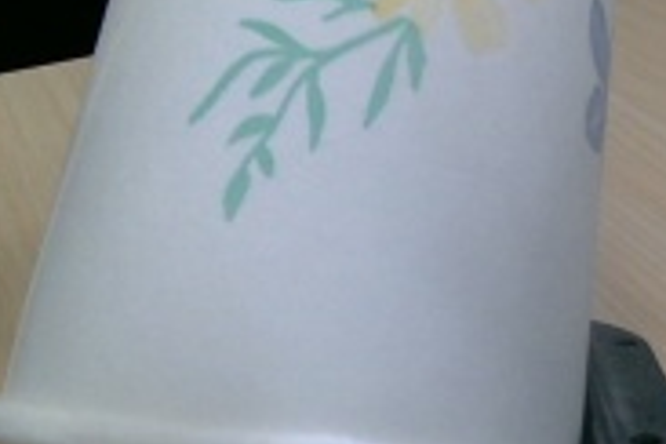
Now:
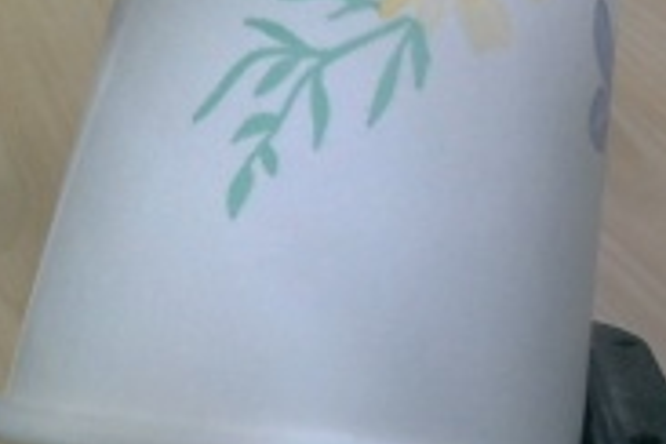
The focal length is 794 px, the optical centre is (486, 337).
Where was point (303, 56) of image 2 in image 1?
moved
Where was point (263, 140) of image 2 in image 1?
moved
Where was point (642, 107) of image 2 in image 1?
hidden
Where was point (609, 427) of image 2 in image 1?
on the gripper
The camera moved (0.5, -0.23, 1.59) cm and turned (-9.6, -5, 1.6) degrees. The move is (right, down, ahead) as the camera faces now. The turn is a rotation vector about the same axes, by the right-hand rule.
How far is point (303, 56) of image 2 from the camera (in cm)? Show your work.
Same point in image 1: it moved, so can't triangulate
Depth by eye ≈ 6.7 cm
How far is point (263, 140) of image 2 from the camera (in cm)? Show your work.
Same point in image 1: it moved, so can't triangulate
Depth by eye ≈ 6.6 cm
